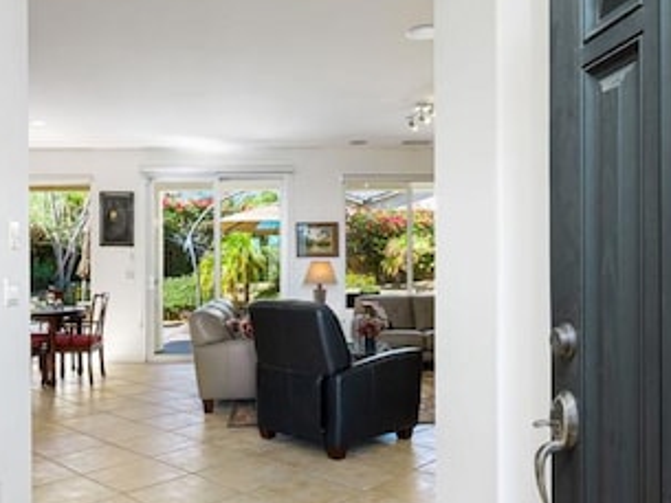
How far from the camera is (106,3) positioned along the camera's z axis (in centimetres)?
372

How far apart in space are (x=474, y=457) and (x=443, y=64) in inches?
58.8

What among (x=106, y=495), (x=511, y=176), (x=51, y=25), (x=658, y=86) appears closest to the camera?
(x=658, y=86)

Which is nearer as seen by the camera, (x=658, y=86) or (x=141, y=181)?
(x=658, y=86)

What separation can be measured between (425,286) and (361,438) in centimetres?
451

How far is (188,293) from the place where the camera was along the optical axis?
846 centimetres

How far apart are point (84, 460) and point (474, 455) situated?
2736 mm

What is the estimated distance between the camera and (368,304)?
712cm

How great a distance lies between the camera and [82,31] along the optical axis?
4.17m

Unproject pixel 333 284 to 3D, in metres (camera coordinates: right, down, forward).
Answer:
(-0.05, 0.39, 7.78)

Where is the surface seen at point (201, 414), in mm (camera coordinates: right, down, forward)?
(-1103, 1327, 5296)

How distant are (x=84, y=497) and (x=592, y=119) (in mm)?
3225

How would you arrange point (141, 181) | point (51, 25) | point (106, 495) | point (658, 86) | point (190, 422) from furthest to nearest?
point (141, 181), point (190, 422), point (51, 25), point (106, 495), point (658, 86)

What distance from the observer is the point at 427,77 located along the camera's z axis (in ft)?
17.5

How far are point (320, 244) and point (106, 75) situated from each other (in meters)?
3.86

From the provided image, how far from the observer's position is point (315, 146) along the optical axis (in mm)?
8300

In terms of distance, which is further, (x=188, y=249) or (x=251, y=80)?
(x=188, y=249)

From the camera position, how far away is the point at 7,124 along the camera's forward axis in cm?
247

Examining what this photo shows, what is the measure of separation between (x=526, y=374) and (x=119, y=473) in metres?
2.69

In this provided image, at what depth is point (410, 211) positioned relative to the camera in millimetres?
8640

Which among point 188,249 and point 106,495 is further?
point 188,249

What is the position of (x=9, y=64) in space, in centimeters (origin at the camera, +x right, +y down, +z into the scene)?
(-126, -72, 249)

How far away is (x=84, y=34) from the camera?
166 inches
